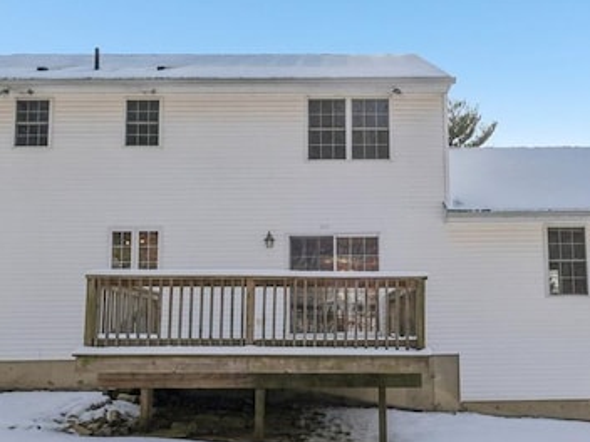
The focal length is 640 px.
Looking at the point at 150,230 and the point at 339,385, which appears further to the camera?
the point at 150,230

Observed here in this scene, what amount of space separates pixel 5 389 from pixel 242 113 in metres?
6.16

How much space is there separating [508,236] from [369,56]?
510 centimetres

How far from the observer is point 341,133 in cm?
1149

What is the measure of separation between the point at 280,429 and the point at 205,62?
763 cm

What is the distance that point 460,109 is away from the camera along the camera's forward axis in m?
25.3

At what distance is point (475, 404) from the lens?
10.6 m

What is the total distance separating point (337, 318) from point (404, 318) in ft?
2.91

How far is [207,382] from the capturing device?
830 cm

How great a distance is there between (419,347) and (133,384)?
3.71m

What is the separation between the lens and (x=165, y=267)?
11.2m

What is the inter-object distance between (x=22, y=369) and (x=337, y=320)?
233 inches

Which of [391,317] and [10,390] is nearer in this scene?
[391,317]

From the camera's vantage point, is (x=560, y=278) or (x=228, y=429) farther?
(x=560, y=278)

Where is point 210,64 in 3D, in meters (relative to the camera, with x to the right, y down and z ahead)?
(-1.66, -3.13, 13.10)

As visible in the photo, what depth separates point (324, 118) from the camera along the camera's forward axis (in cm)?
1155

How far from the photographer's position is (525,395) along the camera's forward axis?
10.6 metres

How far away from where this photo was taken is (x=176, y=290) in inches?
421

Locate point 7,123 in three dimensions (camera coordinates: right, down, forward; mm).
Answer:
(-5042, -1725, 11846)

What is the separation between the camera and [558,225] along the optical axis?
36.0 feet

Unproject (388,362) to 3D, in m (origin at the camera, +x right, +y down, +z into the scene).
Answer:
(1.17, 1.77, 7.94)
